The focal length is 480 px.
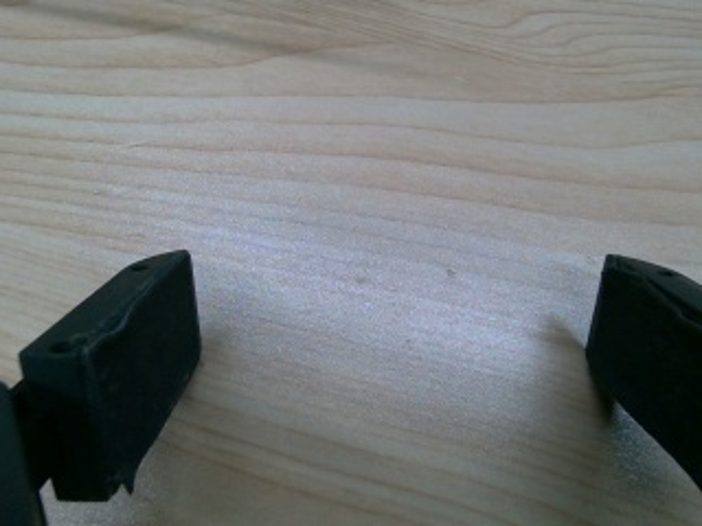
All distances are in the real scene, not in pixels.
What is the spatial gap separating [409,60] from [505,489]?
11.5 centimetres

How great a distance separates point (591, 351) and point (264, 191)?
0.272 feet

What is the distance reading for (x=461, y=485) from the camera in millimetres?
90

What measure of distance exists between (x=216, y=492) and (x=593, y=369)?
79mm

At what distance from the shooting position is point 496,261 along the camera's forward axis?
4.34 inches

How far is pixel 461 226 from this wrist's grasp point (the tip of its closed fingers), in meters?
0.023

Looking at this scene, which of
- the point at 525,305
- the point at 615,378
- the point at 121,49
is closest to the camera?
the point at 615,378

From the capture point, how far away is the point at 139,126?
129 mm

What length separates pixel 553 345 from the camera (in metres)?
0.101

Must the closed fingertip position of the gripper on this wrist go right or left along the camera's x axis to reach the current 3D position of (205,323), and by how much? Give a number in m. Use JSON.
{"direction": "left", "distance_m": 0.042}

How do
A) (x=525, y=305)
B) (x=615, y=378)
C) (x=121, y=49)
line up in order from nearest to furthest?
(x=615, y=378), (x=525, y=305), (x=121, y=49)

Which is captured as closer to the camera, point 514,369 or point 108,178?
point 514,369

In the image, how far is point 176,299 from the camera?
82 mm

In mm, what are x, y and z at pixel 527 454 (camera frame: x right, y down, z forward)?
(34, 37, 92)

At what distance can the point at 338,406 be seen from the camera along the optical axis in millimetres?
96

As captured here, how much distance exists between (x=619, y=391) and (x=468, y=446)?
0.030m

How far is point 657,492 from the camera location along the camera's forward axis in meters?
0.089

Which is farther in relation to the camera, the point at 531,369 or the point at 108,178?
the point at 108,178

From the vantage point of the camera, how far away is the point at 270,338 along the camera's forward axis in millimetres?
103

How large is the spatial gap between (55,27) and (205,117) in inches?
2.49

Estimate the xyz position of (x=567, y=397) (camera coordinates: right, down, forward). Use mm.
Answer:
(44, 28, 96)

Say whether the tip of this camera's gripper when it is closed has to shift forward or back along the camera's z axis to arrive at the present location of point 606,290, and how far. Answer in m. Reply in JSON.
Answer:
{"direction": "back", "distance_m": 0.029}

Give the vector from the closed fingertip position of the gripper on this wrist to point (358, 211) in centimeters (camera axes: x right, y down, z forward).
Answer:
(-0.8, -1.9, 0.4)

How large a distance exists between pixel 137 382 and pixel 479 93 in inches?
4.47

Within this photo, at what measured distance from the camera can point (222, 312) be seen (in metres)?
0.105

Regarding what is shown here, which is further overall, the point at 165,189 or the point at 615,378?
the point at 165,189

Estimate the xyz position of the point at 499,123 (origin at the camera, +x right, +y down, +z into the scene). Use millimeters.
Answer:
(40, -38, 129)
